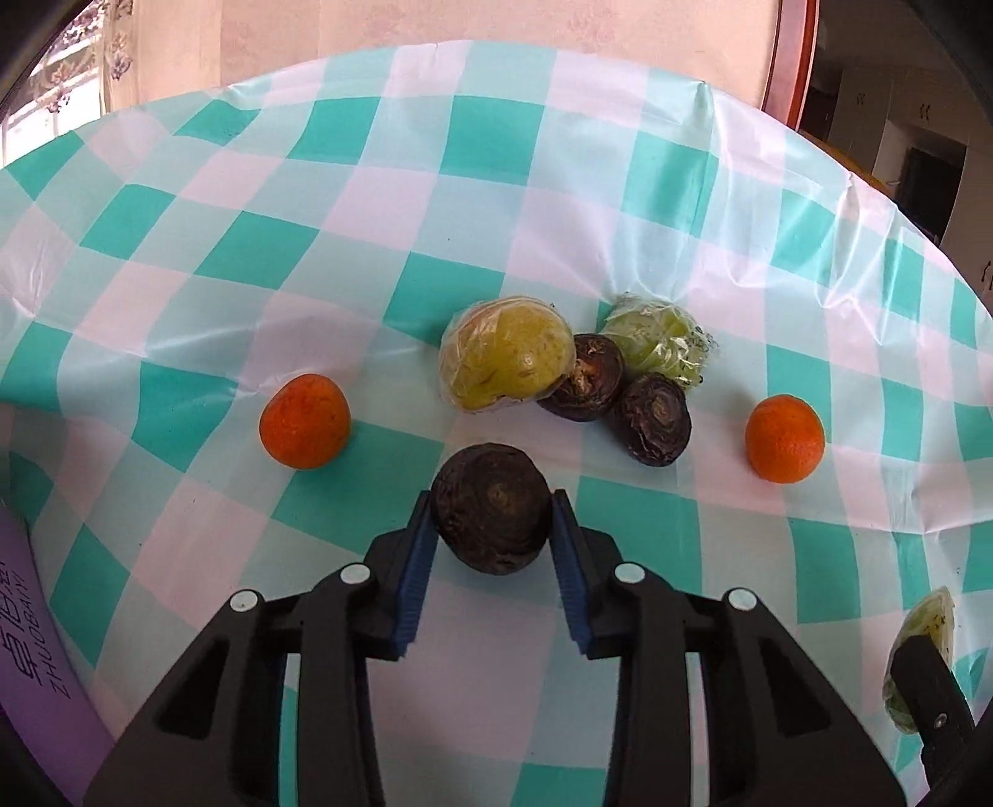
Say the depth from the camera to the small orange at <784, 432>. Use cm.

About 14.2 cm

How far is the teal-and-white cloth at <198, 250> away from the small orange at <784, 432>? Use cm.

About 32.2 cm

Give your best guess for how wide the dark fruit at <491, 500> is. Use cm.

About 3.5 cm

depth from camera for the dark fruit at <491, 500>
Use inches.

About 4.2 in

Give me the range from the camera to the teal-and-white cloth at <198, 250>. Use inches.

About 6.1 in

